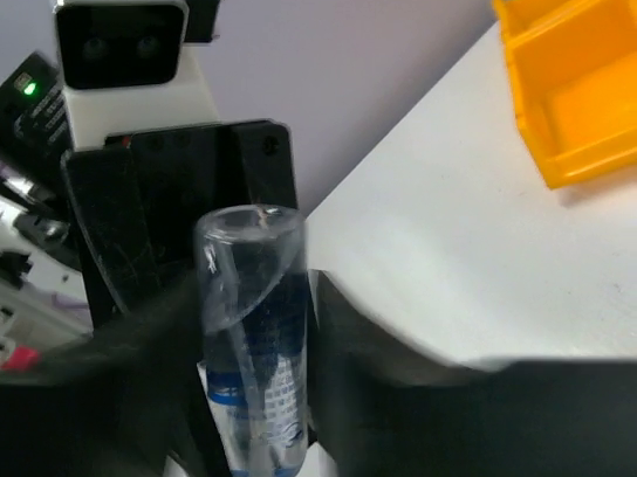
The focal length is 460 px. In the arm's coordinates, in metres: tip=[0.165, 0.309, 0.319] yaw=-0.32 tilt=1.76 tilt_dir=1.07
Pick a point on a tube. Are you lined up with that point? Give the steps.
Tube: pixel (252, 297)
Where the gripper would land, going straight down: below the image
Error right in the image ≈ 0.012 m
Error up in the image ≈ -0.023 m (measured parallel to the ground, though from here the point appears above the landing spot)
Image right, in the arm's axes = (cos(yaw), sin(yaw)) = (cos(-0.32), sin(-0.32)) = (0.949, -0.315)
Image up, in the arm's axes = (-sin(yaw), cos(yaw)) = (0.315, 0.949)
Move = error right × image right + error up × image up = 0.012 × (0.949, -0.315) + (-0.023) × (0.315, 0.949) = (0.004, -0.026) m
New position = tip + move = (0.165, 0.309) + (0.004, -0.026) = (0.169, 0.283) m
Length of the move = √(0.004² + (-0.026)²) = 0.026 m
Lined up (within 0.02 m)? 0.026 ≥ 0.02, so no
